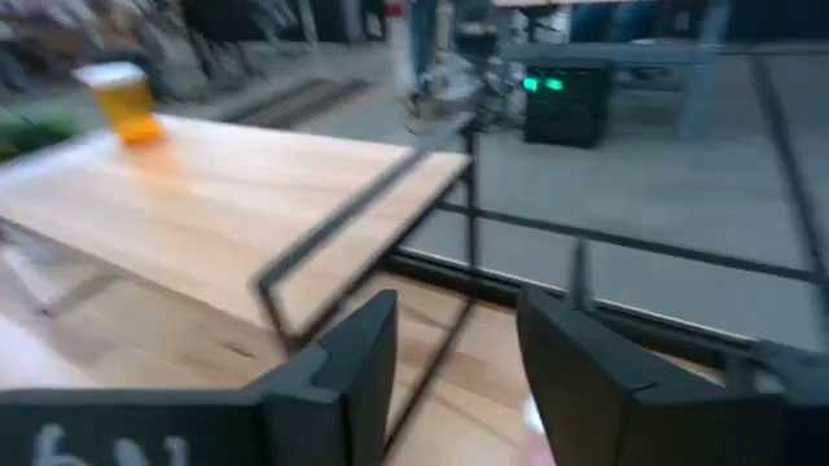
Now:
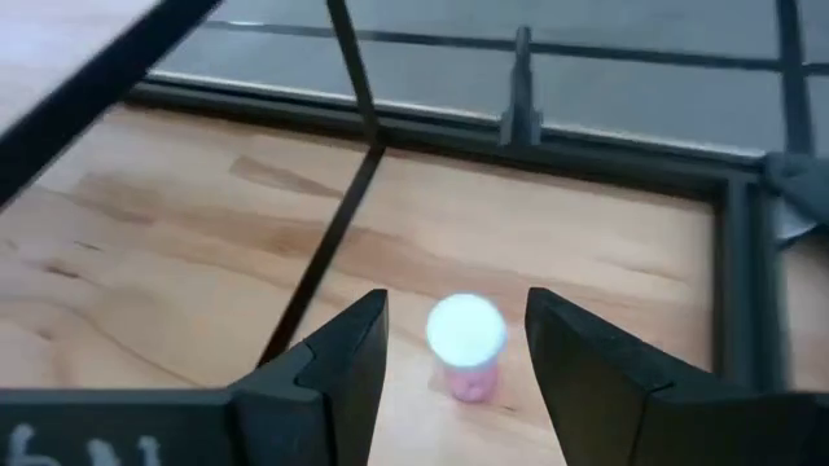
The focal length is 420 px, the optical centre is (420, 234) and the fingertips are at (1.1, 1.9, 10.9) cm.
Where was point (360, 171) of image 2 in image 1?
[460, 313]
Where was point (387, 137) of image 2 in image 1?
[482, 293]
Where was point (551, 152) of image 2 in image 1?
[599, 317]
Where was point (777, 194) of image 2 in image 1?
[761, 366]
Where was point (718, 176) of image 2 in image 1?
[719, 349]
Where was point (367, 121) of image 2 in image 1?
[473, 280]
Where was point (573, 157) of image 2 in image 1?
[614, 322]
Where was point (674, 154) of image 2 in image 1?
[687, 330]
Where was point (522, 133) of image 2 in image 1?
[580, 303]
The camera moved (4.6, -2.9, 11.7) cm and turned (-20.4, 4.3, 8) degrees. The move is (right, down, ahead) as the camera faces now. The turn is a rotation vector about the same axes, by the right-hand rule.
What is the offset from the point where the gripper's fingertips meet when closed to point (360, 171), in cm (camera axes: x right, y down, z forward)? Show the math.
Same point in image 1: (460, 313)
Lens distortion: small
With the camera's turn undone = (460, 313) rotated by (20.4, -4.3, -8) degrees = (428, 158)
Shift in x = 428 - 360 = 68 px
Pixels from centre = 428 - 420 = 8 px
Depth = (focal length × move right - pixels from centre × move ahead) / shift = (420 × 4.6 - 8 × 11.7) / 68 = (1932 - 93.6) / 68 = 1838.4 / 68 = 27.0 cm
Right of the camera = (x - centre x) × depth / focal length = (360 - 420) × 27.0 / 420 = -3.9 cm
Down from the camera = (y - centre y) × depth / focal length = (171 - 234) × 27.0 / 420 = -4.0 cm
From the fingertips = (right, down, depth) - fingertips = (-3.9, -4.0, 27.0) - (1.1, 1.9, 10.9) = (-5.0, -5.9, 16.1) cm
Between the fingers? no
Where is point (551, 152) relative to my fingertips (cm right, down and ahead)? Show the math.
Same point in image 1: (599, 317)
Lens distortion: small
With the camera's turn undone = (599, 317) rotated by (20.4, -4.3, -8) degrees = (562, 143)
Shift in x = 562 - 551 = 11 px
Pixels from centre = 562 - 420 = 142 px
Depth = (focal length × move right - pixels from centre × move ahead) / shift = (420 × 4.6 - 142 × 11.7) / 11 = (1932 - 1661.4) / 11 = 270.6 / 11 = 24.6 cm
Right of the camera = (x - centre x) × depth / focal length = (551 - 420) × 24.6 / 420 = 7.7 cm
Down from the camera = (y - centre y) × depth / focal length = (152 - 234) × 24.6 / 420 = -4.8 cm
From the fingertips = (right, down, depth) - fingertips = (7.7, -4.8, 24.6) - (1.1, 1.9, 10.9) = (6.6, -6.7, 13.7) cm
Between the fingers? no
